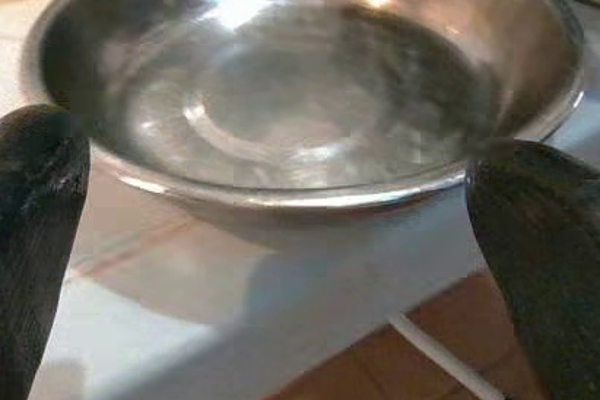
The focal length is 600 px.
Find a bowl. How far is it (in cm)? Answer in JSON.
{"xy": [244, 66], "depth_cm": 21.4}
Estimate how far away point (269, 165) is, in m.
0.176
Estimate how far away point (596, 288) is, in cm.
6.6
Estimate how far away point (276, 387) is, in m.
0.150
